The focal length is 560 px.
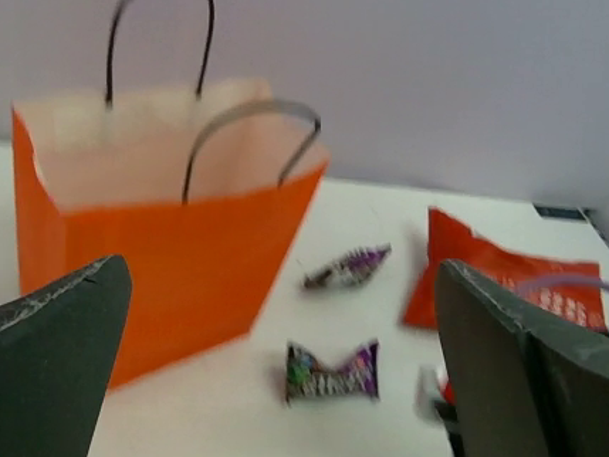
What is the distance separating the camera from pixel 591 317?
688mm

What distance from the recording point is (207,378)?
570mm

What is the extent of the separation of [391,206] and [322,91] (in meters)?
0.216

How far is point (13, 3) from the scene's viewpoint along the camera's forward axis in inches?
23.08

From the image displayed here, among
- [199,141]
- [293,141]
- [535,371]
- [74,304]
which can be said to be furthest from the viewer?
[199,141]

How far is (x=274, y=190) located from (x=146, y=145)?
0.437 ft

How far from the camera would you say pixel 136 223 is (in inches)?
14.14

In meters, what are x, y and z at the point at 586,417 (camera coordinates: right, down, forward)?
(0.036, 0.024, 0.071)

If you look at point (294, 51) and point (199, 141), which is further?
point (294, 51)

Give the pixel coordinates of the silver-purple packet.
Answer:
(348, 267)

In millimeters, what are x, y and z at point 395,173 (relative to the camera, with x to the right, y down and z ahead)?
(145, -88, 890)

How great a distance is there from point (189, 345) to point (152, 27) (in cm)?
36.5

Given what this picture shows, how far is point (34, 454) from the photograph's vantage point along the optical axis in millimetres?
100

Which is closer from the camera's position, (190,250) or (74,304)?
(74,304)

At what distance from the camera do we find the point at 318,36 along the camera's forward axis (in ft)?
2.249

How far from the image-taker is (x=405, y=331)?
0.695m

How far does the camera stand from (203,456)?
1.694 ft

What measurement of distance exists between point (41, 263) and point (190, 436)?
22.7 centimetres
